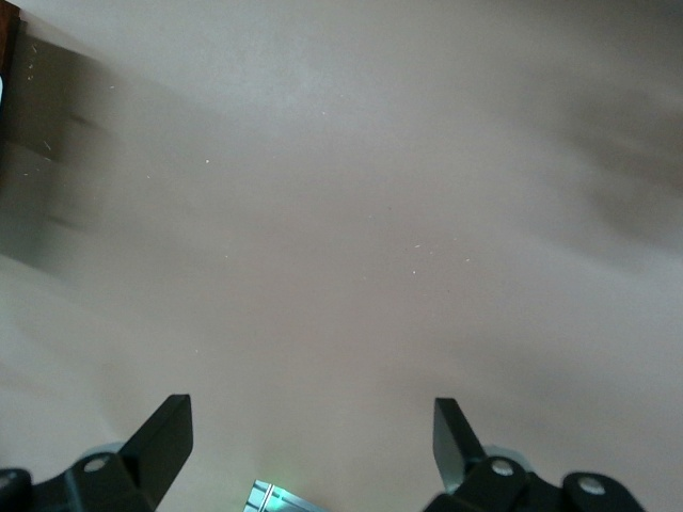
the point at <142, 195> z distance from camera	656 millimetres.
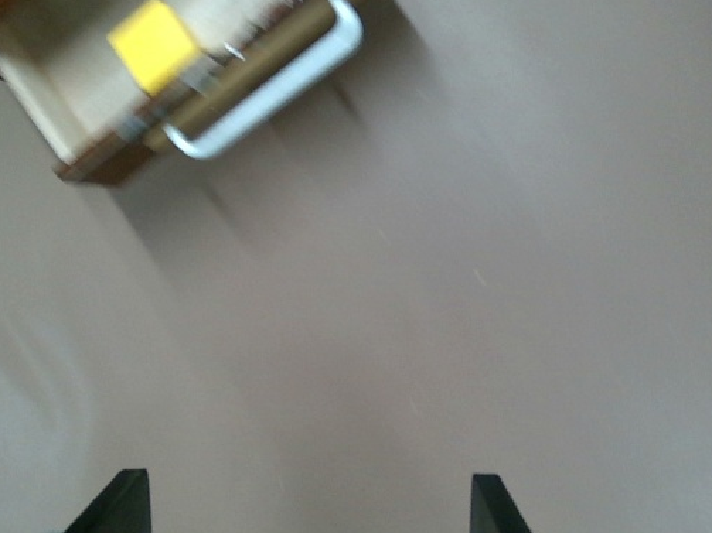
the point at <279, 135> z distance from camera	574 millimetres.
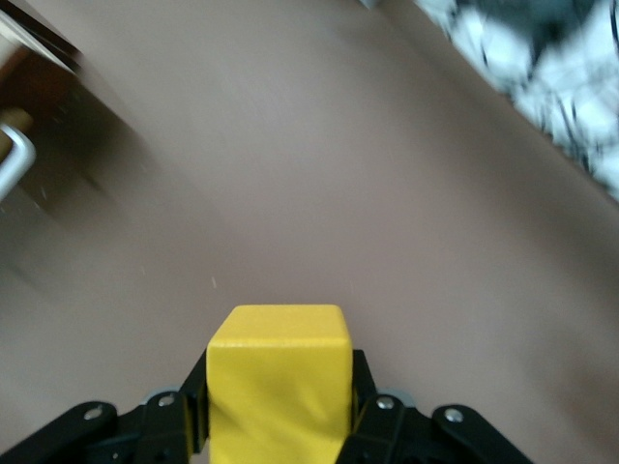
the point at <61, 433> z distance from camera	100 millimetres.
